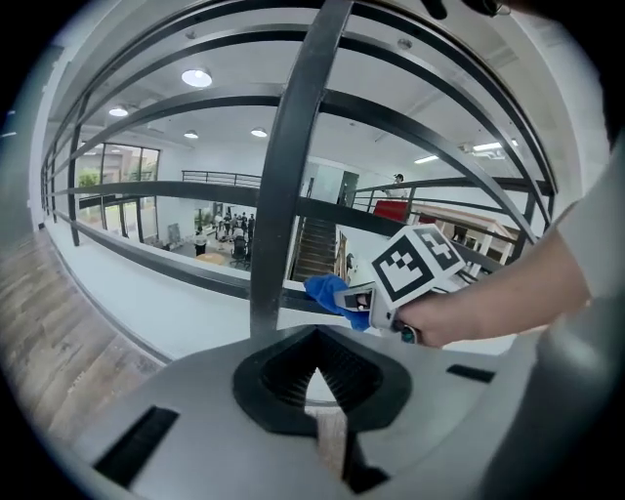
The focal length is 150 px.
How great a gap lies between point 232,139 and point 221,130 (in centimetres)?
64.4

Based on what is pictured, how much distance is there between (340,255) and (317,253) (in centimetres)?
77.3

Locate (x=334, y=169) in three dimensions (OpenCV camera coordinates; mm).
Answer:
(1057, -4306, 7151)

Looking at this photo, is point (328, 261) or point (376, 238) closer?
point (376, 238)

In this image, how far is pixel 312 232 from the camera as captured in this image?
527.6 centimetres

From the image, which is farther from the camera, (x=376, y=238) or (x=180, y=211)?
(x=180, y=211)

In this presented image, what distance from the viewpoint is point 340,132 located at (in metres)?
4.851

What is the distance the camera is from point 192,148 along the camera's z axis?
193.65 inches

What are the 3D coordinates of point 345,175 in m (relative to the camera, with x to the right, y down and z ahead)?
(1.646, -4.053, 7.285)

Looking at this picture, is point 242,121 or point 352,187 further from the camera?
point 352,187

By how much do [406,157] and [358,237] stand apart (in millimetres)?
5141

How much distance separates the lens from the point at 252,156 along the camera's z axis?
5.399m

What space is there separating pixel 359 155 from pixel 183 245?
9.148 m

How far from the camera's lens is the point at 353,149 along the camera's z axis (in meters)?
5.183

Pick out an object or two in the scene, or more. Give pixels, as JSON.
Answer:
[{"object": "post", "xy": [290, 167]}, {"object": "cloth", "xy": [327, 290]}]

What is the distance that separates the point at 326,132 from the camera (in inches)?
191.48

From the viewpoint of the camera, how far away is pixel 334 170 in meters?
7.167

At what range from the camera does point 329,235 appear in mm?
5365
